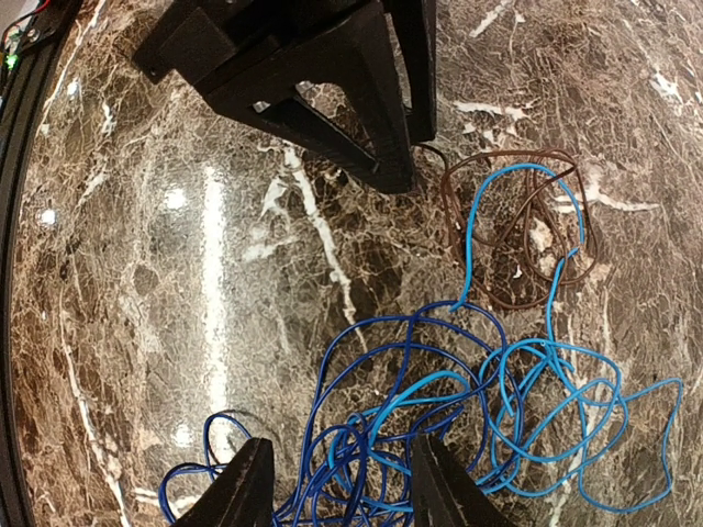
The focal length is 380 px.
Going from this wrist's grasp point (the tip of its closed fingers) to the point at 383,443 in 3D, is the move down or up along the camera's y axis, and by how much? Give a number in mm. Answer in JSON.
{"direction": "down", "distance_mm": 27}

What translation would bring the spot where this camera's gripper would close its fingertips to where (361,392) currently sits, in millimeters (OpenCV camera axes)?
(9, 4, 66)

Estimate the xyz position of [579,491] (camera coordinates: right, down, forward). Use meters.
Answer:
(0.118, 0.112, 0.137)

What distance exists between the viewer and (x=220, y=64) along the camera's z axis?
8.7cm

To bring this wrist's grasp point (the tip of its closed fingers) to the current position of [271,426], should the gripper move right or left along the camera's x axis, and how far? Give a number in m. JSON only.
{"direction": "left", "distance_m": 0.032}

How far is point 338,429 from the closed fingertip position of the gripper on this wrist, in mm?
63

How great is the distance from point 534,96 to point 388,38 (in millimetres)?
130

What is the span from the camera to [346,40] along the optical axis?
3.23 inches

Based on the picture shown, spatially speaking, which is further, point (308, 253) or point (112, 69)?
point (112, 69)

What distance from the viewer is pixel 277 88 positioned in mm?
103

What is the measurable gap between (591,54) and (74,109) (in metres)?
0.36

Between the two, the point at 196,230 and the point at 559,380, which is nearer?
the point at 559,380

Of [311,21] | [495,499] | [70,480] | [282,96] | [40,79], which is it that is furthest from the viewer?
[40,79]

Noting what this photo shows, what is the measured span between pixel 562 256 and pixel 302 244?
0.407ft

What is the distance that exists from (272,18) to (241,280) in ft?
0.40

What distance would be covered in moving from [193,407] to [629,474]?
0.748 ft

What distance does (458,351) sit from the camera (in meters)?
0.16

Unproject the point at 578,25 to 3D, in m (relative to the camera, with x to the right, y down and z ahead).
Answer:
(0.156, -0.157, 0.179)

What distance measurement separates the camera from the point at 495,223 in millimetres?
165

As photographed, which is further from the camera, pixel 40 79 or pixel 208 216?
pixel 40 79

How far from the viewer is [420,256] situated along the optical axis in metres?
0.17

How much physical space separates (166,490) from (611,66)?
1.178ft

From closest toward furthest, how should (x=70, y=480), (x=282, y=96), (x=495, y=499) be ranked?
(x=282, y=96) < (x=495, y=499) < (x=70, y=480)

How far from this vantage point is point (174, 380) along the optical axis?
0.17m

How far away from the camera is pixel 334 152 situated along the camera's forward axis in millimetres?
132

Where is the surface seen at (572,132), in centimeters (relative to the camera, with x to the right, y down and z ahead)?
(12.5, -7.1, 16.8)

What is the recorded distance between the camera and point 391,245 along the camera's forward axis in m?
0.17
